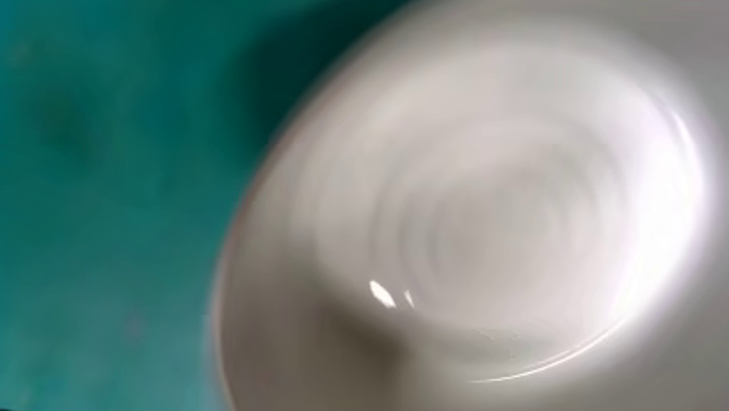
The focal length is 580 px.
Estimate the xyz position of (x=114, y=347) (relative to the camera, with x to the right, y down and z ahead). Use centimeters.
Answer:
(-6.6, 3.7, 14.4)

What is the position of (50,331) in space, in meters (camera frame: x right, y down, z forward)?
(-0.082, 0.033, 0.140)

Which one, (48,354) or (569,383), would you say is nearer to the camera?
(48,354)

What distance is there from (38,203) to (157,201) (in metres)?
0.028

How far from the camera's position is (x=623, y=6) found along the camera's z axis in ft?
0.421

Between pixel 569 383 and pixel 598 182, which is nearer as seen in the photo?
pixel 598 182

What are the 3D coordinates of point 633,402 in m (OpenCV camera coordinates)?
(0.074, 0.055, 0.166)

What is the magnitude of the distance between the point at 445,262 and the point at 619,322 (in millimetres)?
51

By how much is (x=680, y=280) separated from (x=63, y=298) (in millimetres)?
157

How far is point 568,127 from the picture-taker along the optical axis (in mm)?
137

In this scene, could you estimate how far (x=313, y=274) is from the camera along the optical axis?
0.469 feet

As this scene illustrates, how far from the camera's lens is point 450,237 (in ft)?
0.470

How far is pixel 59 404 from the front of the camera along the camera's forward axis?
0.486ft

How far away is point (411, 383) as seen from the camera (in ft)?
0.519

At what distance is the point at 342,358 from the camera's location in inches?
6.00

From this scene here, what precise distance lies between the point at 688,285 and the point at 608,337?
0.023m

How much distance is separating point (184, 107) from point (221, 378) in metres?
0.072

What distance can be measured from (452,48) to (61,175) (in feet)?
0.300

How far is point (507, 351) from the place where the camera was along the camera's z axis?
15.8 cm

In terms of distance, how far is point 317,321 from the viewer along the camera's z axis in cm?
14.7
